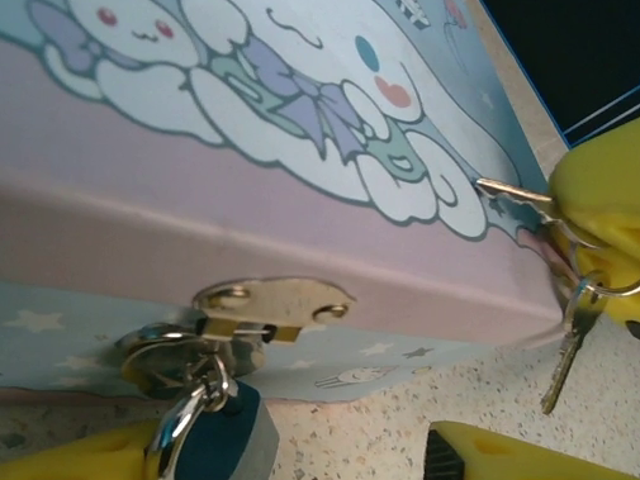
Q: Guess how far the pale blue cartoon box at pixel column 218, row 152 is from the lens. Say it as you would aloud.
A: two inches
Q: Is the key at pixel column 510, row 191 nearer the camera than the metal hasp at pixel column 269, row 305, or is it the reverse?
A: the metal hasp
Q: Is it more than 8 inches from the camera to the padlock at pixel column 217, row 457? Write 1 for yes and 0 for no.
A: 0
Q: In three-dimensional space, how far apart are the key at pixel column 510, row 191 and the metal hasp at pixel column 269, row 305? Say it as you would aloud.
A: two inches
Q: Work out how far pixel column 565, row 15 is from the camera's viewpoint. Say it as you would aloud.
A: twenty-five inches
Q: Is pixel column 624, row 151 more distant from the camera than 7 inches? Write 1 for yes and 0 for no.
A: 0
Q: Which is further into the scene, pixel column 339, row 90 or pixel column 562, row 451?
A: pixel column 562, row 451
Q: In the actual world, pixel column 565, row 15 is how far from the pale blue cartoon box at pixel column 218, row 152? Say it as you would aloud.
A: twenty-eight inches
